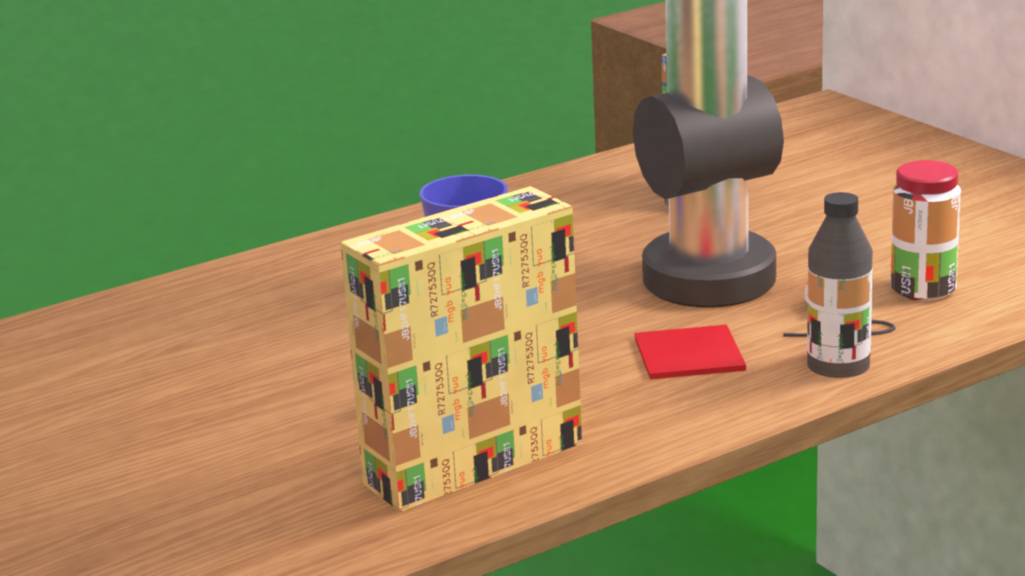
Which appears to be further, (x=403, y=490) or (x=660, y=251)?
(x=660, y=251)

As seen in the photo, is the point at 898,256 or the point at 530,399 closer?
the point at 530,399

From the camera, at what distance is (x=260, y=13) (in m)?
5.584

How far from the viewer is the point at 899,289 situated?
1946mm

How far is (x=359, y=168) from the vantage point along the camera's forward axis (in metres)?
4.403

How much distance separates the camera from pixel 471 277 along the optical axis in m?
1.588

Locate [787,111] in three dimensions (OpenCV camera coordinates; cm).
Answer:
(34.0, -21.8, 247.0)

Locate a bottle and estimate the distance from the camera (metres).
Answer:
(839, 292), 1.767 metres

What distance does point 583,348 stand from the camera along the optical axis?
188.5cm

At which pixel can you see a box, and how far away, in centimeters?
[464, 345], 160.5 centimeters

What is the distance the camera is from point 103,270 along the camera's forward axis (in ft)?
12.956

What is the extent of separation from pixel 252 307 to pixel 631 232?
0.417 m

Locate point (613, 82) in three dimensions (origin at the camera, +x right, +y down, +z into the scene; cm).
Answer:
(16.6, -33.8, 328.8)

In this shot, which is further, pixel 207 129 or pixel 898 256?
pixel 207 129

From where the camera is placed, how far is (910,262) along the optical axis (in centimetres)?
192.6

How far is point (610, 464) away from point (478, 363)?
152 millimetres

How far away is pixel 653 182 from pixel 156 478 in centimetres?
57.4

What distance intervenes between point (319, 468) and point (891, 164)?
0.888 meters

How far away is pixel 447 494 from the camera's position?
5.395 ft
